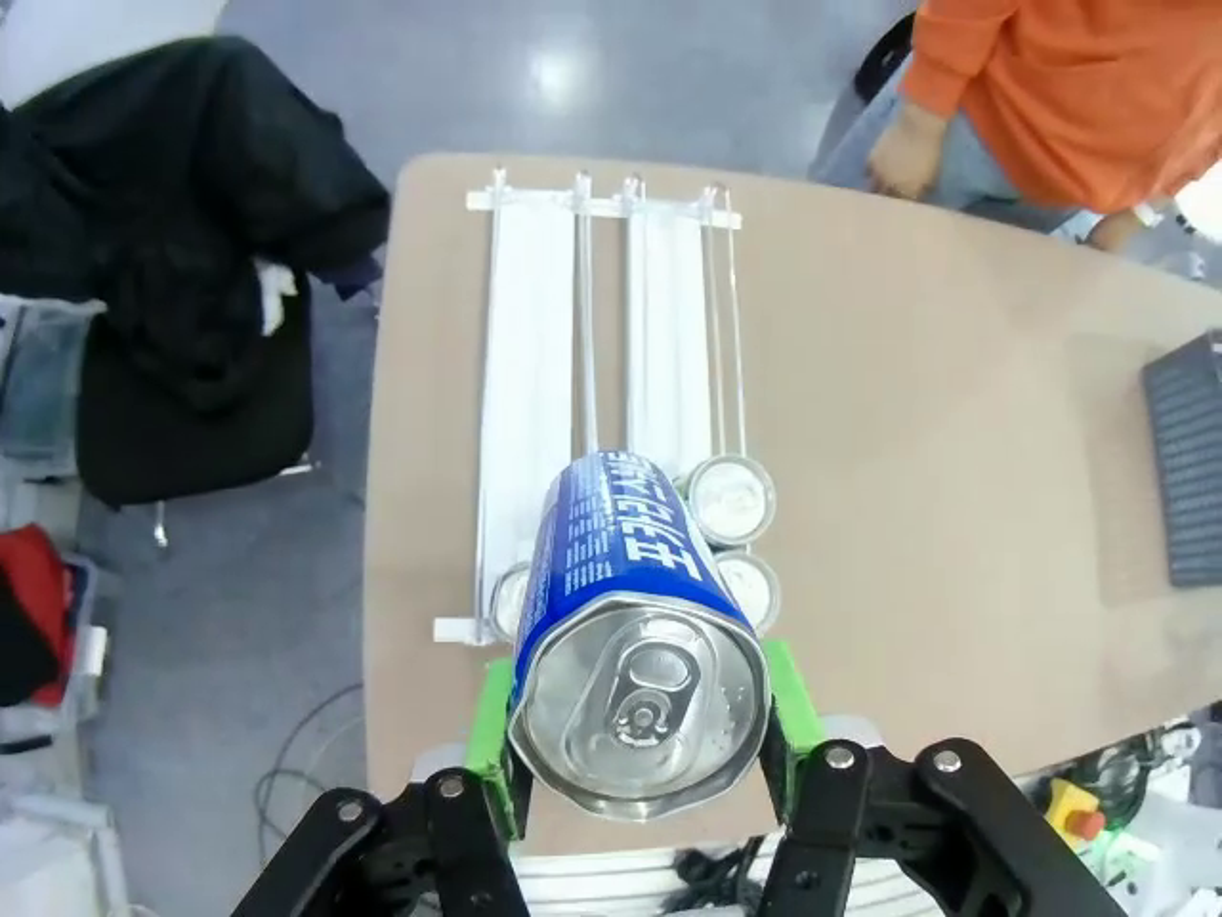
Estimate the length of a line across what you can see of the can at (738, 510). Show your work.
Real size: about 5.5 cm
Edge pixels: (712, 457), (753, 539)
Size in pixels = sqrt((753 - 712)^2 + (539 - 457)^2) = 92 px
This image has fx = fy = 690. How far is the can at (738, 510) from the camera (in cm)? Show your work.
Depth = focal length * real size / size in pixels = 690 * 5.5 / 92 = 41.2 cm
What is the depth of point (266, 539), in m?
1.33
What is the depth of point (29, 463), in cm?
109.3
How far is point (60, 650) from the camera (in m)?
1.03
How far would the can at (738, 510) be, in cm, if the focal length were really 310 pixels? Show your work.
Depth = focal length * real size / size in pixels = 310 * 5.5 / 92 = 18.5 cm
